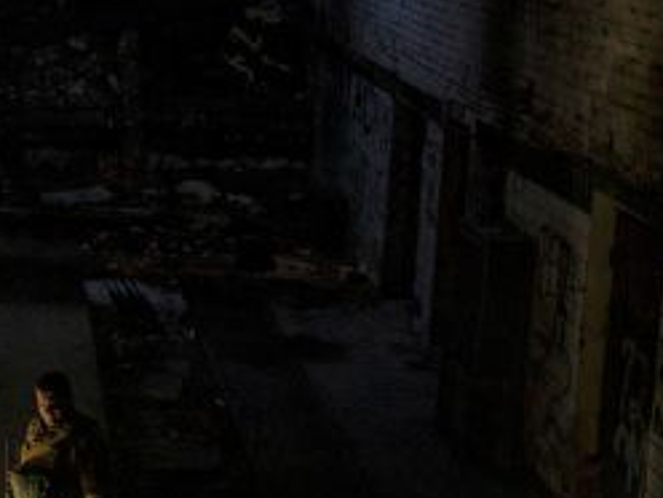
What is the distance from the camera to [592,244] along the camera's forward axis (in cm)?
1186

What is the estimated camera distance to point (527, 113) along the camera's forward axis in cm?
1347

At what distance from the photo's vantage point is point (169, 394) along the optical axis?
14.4 metres

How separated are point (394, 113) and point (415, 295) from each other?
6.60 feet

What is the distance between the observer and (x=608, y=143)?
11.6 m

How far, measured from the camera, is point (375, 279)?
18808 millimetres

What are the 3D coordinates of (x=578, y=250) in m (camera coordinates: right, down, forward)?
(1.79, 0.01, 12.21)

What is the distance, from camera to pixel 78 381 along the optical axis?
14238 millimetres

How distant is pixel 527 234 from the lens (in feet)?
43.9

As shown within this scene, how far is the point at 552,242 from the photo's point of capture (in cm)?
1284

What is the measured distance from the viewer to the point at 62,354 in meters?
15.0

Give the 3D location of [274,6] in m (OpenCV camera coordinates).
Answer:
(-0.79, -3.31, 22.75)

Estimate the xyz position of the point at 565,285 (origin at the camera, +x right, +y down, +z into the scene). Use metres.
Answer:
(1.73, 0.26, 12.47)
